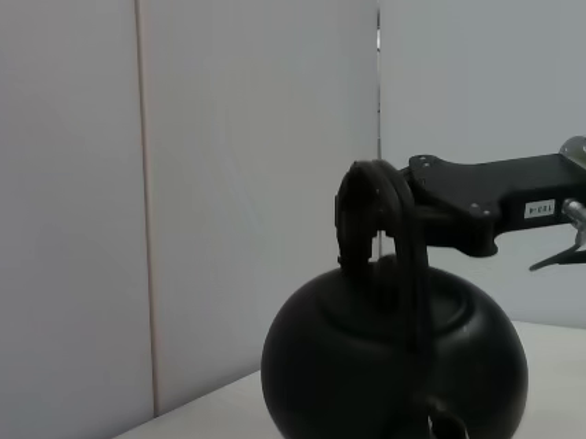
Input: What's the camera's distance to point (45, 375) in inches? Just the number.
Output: 22.6
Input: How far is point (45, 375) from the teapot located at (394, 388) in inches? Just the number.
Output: 11.8
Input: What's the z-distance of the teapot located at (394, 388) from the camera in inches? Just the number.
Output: 14.5
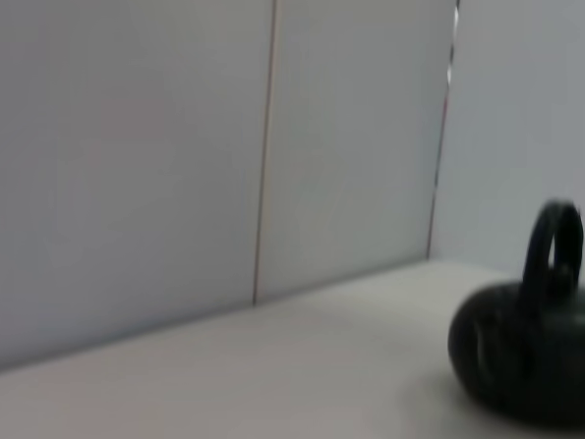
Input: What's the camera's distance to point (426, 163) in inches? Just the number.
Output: 35.7
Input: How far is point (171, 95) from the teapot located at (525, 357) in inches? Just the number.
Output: 13.9
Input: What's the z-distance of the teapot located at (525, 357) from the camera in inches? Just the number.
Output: 15.5
